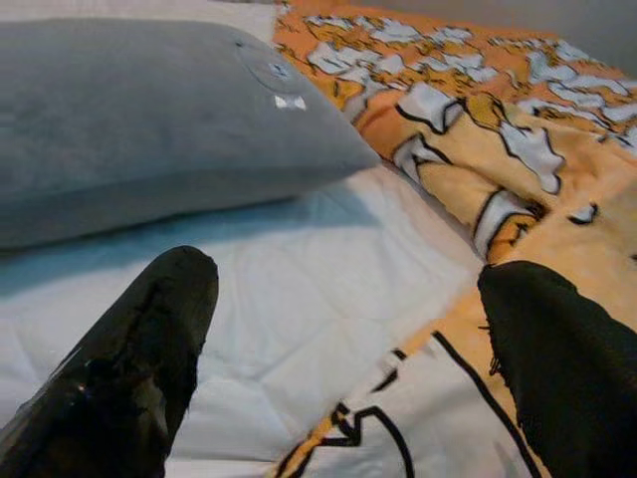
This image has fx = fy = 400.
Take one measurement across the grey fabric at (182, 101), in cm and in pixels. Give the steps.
Real size: about 16.3 cm
Endpoints: (177, 22), (189, 211)
Size in the image = sqrt((189 - 177)^2 + (211 - 22)^2) = 189 px
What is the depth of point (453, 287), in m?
0.360
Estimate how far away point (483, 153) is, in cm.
39.7
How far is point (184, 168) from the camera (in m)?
0.305
